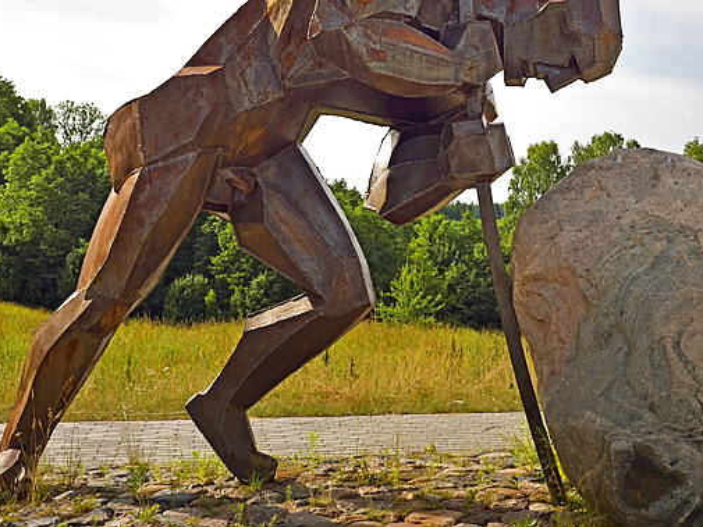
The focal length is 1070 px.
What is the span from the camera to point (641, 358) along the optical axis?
4.66m

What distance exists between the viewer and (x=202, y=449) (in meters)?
7.96

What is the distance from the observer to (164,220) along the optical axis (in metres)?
5.91

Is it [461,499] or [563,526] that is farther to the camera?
[461,499]

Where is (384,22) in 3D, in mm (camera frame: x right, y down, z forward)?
(165, -1203, 5291)

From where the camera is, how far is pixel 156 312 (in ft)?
81.2

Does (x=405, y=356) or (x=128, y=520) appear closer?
(x=128, y=520)

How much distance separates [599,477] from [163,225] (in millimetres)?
2679

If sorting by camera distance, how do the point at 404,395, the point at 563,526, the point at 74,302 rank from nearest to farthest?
the point at 563,526 < the point at 74,302 < the point at 404,395

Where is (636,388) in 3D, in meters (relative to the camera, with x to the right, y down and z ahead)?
(1.25, 0.55, 4.65)

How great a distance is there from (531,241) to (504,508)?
1656 millimetres

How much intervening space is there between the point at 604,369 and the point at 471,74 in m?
1.65

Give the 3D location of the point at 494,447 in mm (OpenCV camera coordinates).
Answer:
(1063, 1354, 7963)

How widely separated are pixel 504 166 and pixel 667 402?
4.99 feet

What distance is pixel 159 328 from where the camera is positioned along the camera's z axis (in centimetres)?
1676

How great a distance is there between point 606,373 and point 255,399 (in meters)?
2.42

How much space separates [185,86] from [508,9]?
181cm

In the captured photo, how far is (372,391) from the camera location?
34.6 ft

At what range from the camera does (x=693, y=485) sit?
4.60m

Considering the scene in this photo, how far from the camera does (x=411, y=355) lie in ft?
40.4

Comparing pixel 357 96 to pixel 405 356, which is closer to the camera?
pixel 357 96

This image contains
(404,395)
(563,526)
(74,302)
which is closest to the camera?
(563,526)

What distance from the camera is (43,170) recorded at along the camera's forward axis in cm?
2784
